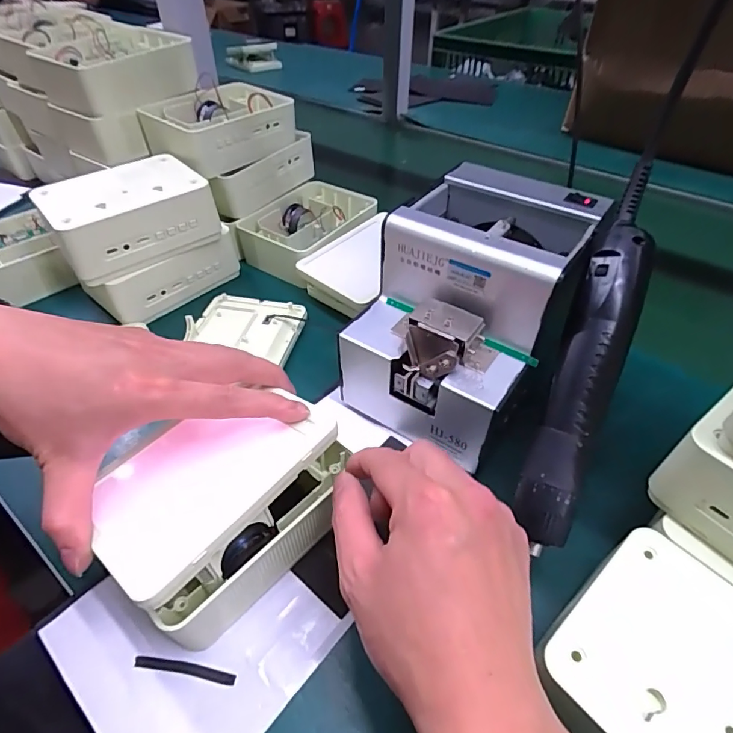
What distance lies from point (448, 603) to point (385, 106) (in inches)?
37.65

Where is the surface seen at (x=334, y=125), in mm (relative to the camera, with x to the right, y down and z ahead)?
(-68, -509, 969)

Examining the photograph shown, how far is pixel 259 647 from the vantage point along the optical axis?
266mm

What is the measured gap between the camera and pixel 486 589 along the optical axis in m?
0.184

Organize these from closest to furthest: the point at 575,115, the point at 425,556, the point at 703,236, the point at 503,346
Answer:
the point at 425,556, the point at 503,346, the point at 703,236, the point at 575,115

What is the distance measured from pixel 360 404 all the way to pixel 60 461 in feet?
0.683

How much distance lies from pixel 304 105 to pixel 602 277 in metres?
0.923

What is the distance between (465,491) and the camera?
20.7 cm

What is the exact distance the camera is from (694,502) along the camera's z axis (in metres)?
0.242

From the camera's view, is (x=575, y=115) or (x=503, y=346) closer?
(x=503, y=346)

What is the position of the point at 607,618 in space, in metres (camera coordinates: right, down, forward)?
(0.117, 0.123, 0.223)

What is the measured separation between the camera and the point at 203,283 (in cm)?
48.8

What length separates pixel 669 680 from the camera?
8.10 inches

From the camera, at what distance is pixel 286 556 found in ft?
0.911

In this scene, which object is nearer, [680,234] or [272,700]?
[272,700]

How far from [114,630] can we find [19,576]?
880 mm

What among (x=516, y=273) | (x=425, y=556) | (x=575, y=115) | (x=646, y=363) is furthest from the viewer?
(x=575, y=115)

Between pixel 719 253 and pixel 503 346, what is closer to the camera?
pixel 503 346

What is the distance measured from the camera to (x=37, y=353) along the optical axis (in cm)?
22.1

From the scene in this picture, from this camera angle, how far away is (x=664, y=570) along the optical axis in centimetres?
23.9

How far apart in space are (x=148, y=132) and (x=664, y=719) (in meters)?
0.600

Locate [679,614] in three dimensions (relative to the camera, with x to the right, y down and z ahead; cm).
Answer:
(15.3, 12.1, 22.5)

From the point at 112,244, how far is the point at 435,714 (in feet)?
1.361
